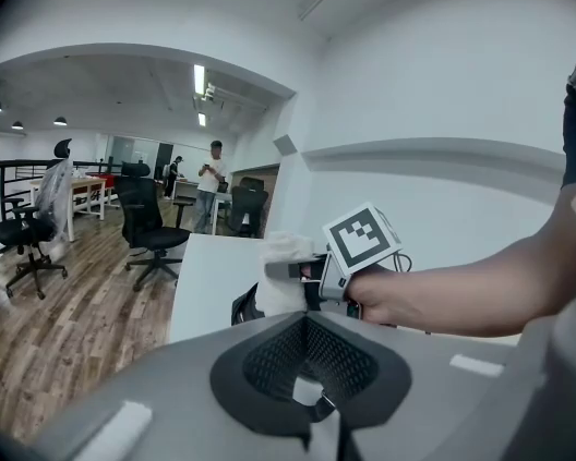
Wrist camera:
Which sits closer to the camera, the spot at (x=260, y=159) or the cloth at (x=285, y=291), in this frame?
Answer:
The nearer one is the cloth at (x=285, y=291).
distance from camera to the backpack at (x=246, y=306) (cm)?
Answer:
Roughly 34.2 centimeters.
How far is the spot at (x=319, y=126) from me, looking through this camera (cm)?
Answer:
The depth is 136.5 centimeters.
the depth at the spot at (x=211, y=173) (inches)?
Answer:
It's roughly 102.9 inches from the lens.
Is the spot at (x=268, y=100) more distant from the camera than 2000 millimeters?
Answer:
yes
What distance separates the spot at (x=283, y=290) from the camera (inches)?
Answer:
Maybe 10.1 inches.
